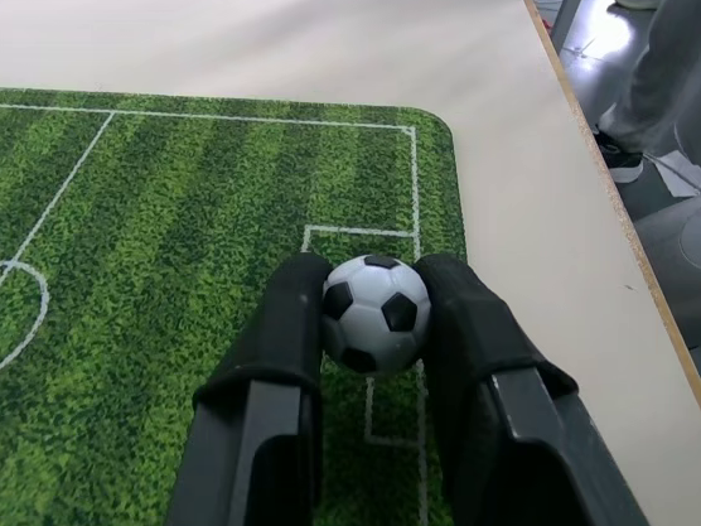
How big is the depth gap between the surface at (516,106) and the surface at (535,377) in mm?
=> 122 millimeters
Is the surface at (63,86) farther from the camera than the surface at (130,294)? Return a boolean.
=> true
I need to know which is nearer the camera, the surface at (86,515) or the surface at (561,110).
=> the surface at (86,515)
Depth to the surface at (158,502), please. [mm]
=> 89 millimeters
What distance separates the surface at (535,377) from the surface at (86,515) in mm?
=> 81 millimeters
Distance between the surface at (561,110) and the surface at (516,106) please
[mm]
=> 17 millimeters
